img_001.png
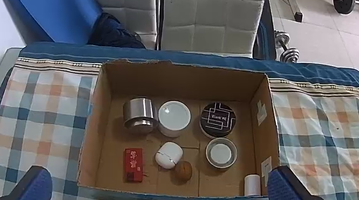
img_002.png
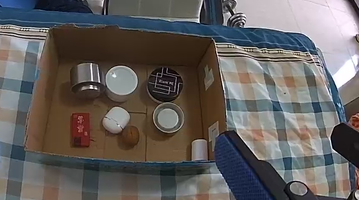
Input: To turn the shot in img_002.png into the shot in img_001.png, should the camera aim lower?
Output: no
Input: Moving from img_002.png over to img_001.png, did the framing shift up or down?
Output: up
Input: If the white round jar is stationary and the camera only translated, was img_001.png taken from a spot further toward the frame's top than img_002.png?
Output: yes
